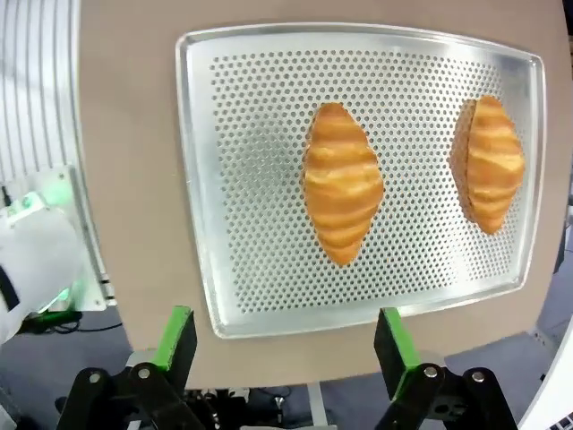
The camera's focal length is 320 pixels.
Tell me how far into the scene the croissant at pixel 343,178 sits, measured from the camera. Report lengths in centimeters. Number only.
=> 25.8
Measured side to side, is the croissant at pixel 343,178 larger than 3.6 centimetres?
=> Yep.
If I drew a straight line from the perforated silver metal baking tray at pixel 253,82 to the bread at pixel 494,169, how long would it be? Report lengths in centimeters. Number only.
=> 24.2
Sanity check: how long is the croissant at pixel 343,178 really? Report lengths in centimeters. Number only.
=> 14.2
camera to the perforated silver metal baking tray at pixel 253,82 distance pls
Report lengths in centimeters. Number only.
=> 27.0
